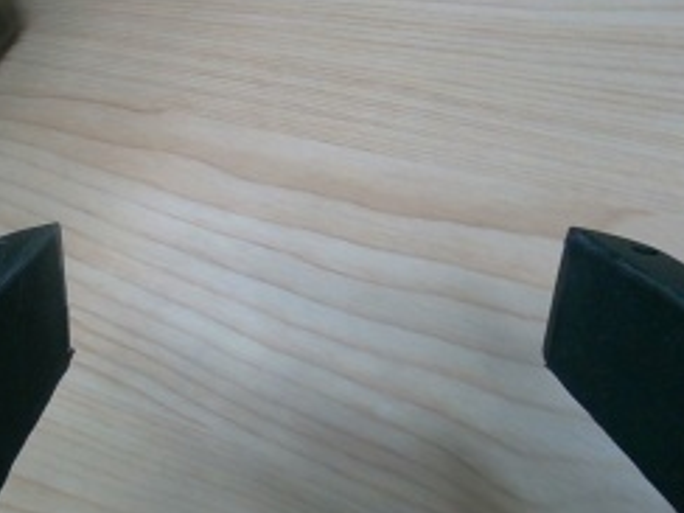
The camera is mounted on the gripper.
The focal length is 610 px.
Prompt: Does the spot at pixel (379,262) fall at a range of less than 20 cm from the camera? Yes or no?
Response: yes

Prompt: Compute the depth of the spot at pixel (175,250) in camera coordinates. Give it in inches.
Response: 6.2 in from the camera.

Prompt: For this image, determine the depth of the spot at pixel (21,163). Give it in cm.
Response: Maybe 17.9 cm.

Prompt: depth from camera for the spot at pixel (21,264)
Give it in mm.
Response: Depth: 76 mm.

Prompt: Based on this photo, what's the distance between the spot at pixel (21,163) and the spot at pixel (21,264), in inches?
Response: I'd say 4.8 in.

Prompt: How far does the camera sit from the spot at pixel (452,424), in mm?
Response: The depth is 130 mm.

